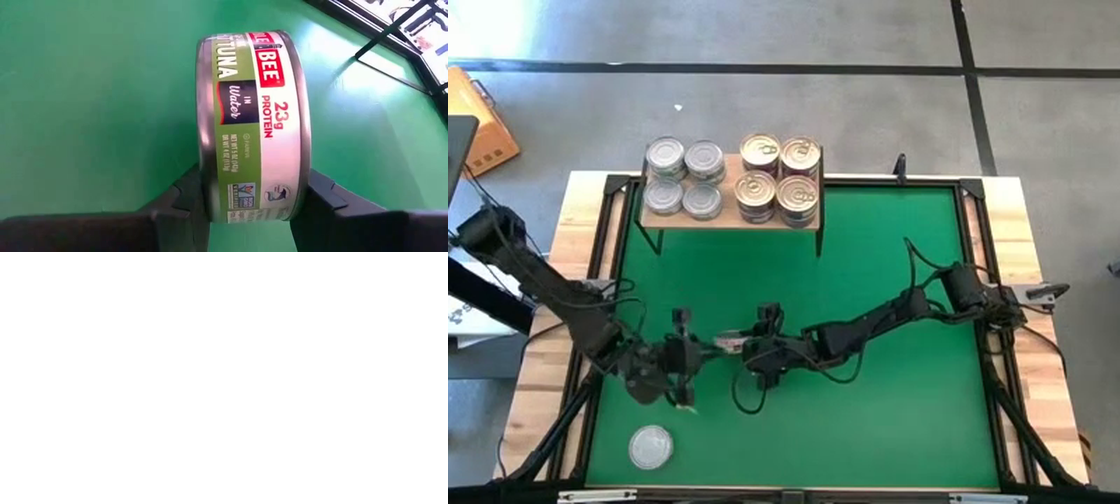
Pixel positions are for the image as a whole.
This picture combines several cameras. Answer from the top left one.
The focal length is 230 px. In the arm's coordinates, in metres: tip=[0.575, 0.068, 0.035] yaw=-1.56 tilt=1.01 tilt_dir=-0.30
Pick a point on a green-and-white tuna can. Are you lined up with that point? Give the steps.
Green-and-white tuna can: pixel (252, 119)
Spot straight below the gripper: (218, 187)
Gap right in the image ≈ -0.024 m (measured parallel to the ground, though from here the point appears right of the landing spot)
Gap up in the image ≈ -0.007 m (measured parallel to the ground, though from here the point appears above the landing spot)
Image right, in the arm's axes = (cos(yaw), sin(yaw)) = (cos(-1.56), sin(-1.56)) = (0.011, -1.000)
Image up, in the arm's axes = (-sin(yaw), cos(yaw)) = (1.000, 0.011)
Move = gap right · image right + gap up · image up = -0.024 · (0.011, -1.000) + (-0.007) · (1.000, 0.011) = (-0.007, 0.024) m
New position = tip + move = (0.575, 0.068) + (-0.007, 0.024) = (0.568, 0.092) m
Distance to move = √((-0.007)² + 0.024²) = 0.025 m
Lined up (within 0.02 m)? 0.025 ≥ 0.02, so no
